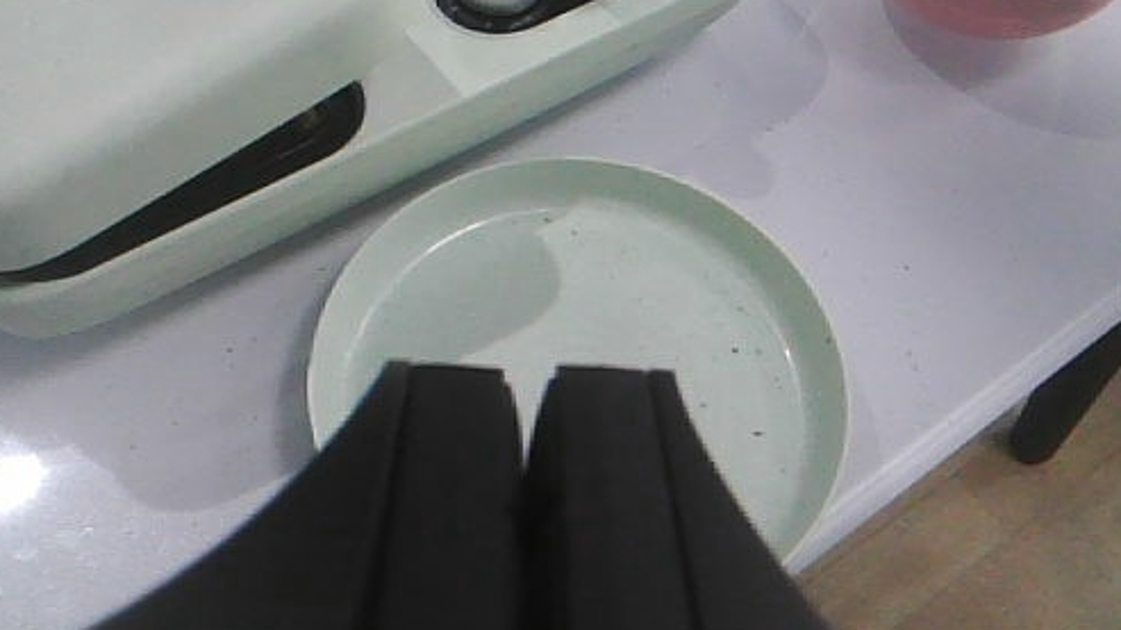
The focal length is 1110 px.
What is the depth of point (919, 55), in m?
0.513
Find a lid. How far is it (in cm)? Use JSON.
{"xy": [67, 26], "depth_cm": 35.1}
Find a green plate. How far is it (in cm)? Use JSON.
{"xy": [526, 267], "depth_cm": 42.7}
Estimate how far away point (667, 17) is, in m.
0.451
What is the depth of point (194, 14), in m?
0.348
